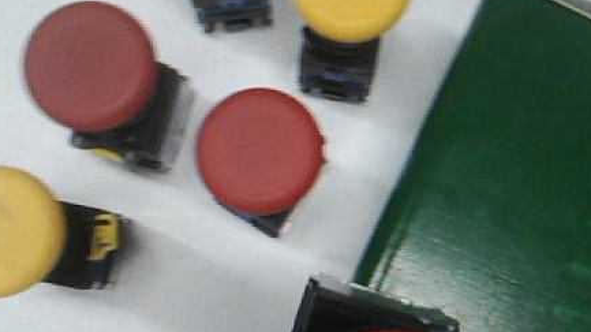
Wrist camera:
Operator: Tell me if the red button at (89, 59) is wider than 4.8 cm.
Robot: No.
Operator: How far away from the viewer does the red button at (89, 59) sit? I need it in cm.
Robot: 19.9
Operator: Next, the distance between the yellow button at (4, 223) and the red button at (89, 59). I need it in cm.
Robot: 5.4
